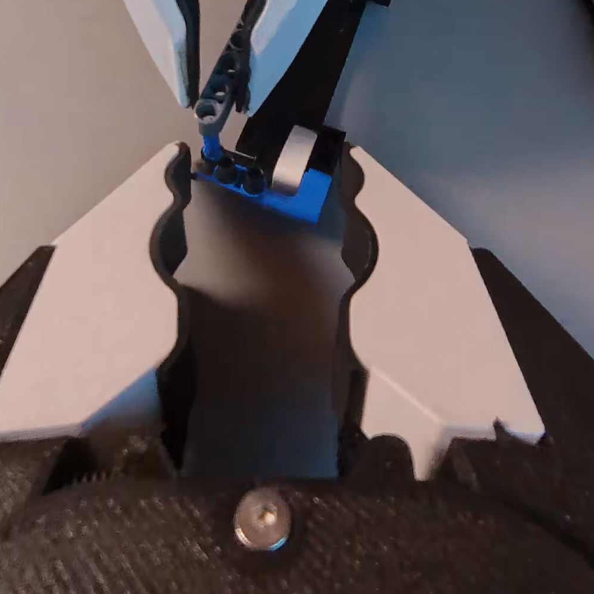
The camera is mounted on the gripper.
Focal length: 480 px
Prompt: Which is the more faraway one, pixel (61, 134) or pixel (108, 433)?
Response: pixel (61, 134)

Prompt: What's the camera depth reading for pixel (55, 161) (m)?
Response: 0.145 m

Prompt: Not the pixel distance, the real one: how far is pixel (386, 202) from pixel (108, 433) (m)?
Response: 0.071 m

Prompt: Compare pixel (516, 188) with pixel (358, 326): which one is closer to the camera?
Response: pixel (358, 326)

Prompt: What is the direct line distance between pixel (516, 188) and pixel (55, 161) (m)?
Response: 0.155 m

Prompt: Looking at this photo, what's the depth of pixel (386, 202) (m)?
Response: 0.106 m

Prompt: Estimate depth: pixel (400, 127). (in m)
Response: 0.160 m

